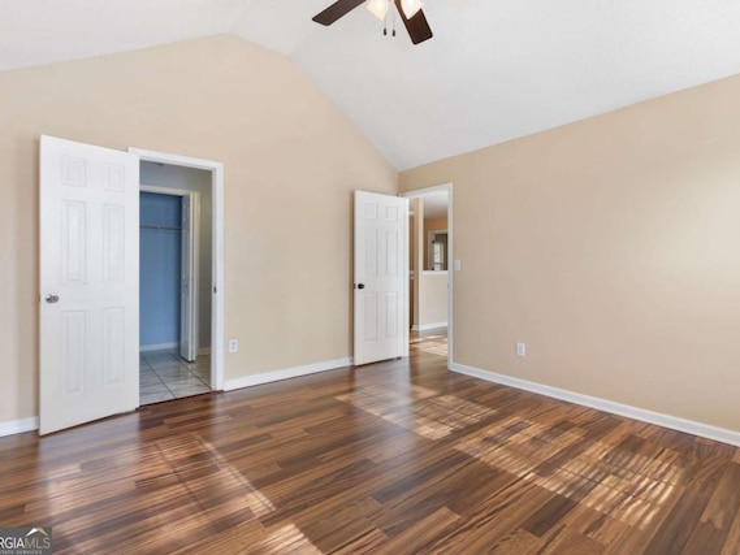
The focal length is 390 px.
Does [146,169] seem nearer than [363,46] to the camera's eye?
No

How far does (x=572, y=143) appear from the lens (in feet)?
10.8

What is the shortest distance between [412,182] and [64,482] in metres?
4.19

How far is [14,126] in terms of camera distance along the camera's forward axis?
110 inches

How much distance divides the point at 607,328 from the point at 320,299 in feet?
9.27

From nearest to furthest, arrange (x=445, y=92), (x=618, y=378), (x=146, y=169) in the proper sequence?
(x=618, y=378) < (x=445, y=92) < (x=146, y=169)

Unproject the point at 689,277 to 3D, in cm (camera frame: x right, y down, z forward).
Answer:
(229, 0, 267)

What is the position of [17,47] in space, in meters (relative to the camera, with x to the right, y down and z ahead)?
(-2.25, -1.48, 2.57)

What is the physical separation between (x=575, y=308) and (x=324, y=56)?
11.1 ft

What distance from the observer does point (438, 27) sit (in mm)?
3017

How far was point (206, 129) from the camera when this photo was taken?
140 inches

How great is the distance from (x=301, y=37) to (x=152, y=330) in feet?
13.9

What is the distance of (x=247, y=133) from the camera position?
381 centimetres

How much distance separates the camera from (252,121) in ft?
12.6

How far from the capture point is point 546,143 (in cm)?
348

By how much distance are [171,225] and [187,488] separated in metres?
4.37

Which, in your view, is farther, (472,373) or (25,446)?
(472,373)

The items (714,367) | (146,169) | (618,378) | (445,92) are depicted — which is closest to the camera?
(714,367)

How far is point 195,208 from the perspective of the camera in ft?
16.2

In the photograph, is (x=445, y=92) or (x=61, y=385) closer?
(x=61, y=385)

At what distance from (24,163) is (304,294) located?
245cm

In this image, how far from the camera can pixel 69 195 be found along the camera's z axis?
2.83 m

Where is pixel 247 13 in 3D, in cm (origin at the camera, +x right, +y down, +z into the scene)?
(-104, -225, 334)
